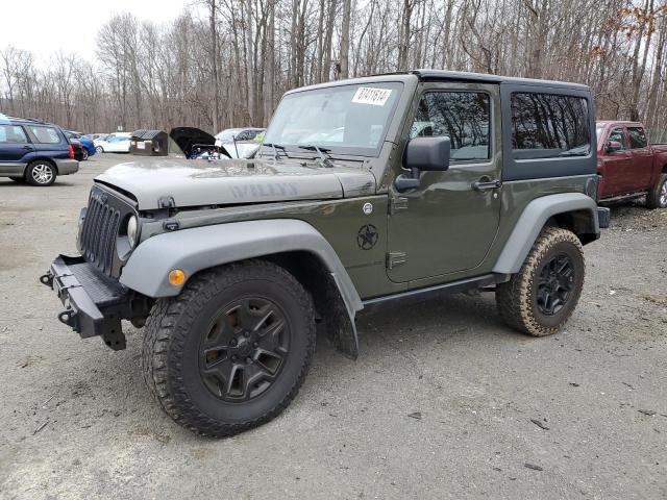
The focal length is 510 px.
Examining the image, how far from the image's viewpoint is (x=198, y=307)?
248 centimetres

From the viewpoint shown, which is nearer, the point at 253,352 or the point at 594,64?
the point at 253,352

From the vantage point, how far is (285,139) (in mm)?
3936

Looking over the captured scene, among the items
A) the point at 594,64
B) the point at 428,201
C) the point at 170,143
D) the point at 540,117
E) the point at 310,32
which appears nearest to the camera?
the point at 428,201

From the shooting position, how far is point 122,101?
53156mm

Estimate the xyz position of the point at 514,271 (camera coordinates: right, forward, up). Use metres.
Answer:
(1.36, 3.83, -0.16)

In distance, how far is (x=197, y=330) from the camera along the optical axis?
2504 mm

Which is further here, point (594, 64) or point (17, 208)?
point (594, 64)

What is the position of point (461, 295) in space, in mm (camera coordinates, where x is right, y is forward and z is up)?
(1326, 5270, -471)

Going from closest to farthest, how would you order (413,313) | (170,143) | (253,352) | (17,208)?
(253,352) → (413,313) → (170,143) → (17,208)

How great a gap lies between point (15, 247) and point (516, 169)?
21.3ft

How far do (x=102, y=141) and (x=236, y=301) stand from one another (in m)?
36.3

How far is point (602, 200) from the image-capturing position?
9.45m

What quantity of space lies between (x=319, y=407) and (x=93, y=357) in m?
1.74

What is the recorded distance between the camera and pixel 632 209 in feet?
36.5

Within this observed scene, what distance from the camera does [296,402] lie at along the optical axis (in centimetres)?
312

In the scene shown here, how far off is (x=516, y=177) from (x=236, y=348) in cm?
245

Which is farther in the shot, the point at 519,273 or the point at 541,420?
the point at 519,273

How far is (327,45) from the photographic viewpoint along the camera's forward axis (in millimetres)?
23875

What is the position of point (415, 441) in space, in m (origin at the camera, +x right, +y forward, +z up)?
(0.45, 2.77, -1.05)

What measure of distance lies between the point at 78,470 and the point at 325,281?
5.13ft

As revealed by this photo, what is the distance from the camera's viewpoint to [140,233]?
251 centimetres

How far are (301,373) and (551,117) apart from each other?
2852 millimetres
